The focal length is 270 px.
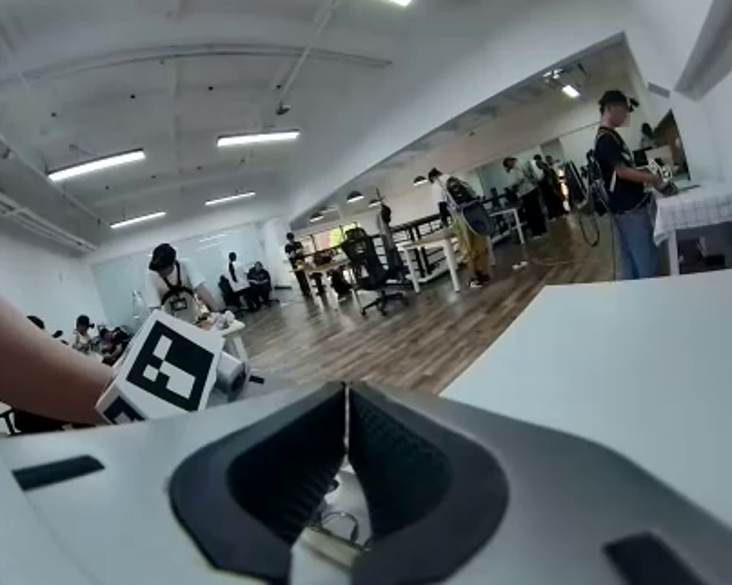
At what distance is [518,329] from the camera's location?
25.39 inches

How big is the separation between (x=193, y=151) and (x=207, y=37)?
8.450 feet

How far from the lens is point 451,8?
211.6 centimetres

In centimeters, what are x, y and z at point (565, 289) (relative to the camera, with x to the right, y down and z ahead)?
(60.1, 0.8, 74.2)

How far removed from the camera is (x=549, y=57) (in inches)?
69.15

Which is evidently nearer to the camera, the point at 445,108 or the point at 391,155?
the point at 445,108

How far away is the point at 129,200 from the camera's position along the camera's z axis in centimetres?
405.9

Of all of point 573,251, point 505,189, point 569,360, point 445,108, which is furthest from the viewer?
point 505,189

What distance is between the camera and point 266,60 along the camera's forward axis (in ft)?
8.276

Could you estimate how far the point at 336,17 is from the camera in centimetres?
206.5

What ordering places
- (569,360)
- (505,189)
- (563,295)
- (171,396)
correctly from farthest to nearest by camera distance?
1. (505,189)
2. (563,295)
3. (569,360)
4. (171,396)

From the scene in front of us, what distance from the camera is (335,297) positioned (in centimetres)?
508.1

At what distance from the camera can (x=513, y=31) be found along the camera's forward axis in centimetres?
184.6

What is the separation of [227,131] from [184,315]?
355.7cm

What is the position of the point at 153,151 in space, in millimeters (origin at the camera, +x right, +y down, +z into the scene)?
(-3476, -2214, 3356)

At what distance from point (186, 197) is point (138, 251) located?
1413 mm

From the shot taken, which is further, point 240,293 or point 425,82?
point 240,293

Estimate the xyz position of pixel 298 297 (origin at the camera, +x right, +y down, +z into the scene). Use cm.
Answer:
(-127.4, 10.1, 514.5)

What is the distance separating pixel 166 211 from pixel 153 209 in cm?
28.3

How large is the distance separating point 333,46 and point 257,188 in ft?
10.109

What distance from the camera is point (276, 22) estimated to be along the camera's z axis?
74.91 inches

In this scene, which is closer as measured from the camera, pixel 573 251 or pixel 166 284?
pixel 166 284

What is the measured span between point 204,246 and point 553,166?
6760mm
